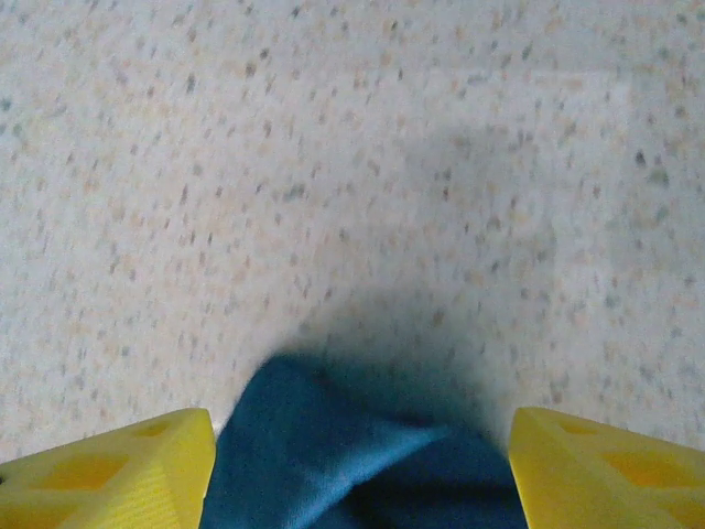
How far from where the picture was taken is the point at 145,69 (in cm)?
13.5

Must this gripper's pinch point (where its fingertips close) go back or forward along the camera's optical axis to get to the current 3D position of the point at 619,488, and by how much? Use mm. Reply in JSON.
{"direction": "back", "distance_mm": 34}

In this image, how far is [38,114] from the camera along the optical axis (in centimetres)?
14.7

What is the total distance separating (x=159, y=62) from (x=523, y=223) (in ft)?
0.398

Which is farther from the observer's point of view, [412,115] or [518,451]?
[412,115]

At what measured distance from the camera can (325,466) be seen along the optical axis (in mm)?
124

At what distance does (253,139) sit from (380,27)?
4.9 cm

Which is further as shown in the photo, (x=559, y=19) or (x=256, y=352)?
(x=256, y=352)

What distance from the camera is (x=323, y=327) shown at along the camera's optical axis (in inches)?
5.61

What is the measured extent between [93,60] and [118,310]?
85 mm

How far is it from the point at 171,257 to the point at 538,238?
118 millimetres

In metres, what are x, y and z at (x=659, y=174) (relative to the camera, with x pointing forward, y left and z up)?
(0.112, -0.080, 0.025)

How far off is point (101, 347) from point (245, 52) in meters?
0.120

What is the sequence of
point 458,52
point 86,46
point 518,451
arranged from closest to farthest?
point 518,451, point 458,52, point 86,46

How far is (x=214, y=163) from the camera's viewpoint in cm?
13.7

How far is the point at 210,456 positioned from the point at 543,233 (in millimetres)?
103

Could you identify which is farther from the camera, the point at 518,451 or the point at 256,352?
the point at 256,352

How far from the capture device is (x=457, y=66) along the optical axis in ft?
0.382

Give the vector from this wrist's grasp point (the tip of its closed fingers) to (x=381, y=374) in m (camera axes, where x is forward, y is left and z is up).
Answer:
(0.049, -0.008, 0.000)

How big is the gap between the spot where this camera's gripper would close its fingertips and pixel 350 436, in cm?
3.7

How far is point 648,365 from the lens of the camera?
0.406 feet

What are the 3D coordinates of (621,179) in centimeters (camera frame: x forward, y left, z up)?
(11.4, -7.2, 2.4)

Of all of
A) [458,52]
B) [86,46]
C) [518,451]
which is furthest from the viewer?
[86,46]

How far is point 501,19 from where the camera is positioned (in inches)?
4.40

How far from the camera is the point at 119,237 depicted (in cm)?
15.1

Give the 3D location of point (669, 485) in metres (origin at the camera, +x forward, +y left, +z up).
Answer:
(0.063, -0.046, -0.032)

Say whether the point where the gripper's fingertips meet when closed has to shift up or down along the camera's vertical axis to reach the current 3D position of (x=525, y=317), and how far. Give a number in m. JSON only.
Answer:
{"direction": "up", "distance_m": 0.020}
